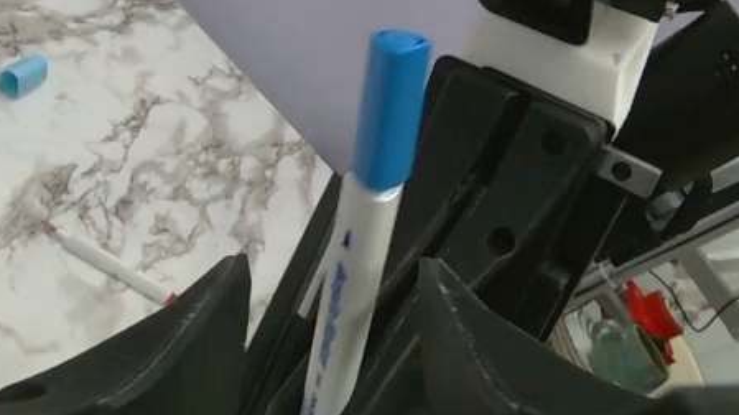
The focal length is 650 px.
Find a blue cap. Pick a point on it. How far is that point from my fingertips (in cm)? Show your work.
Where the fingertips would meet: at (333, 270), depth ≈ 14.9 cm
Blue cap: at (399, 53), depth ≈ 11.8 cm
Ahead = object depth − fingertip depth = 11.8 − 14.9 = -3.1 cm
Right of the fingertips ≈ 1.3 cm
Down from the fingertips ≈ -4.3 cm
Distance = √(ahead² + right² + down²) = √((-3.1)² + 1.3² + (-4.3)²) = 5.5 cm
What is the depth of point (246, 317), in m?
0.14
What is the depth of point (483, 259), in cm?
18.5
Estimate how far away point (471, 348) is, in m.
0.09
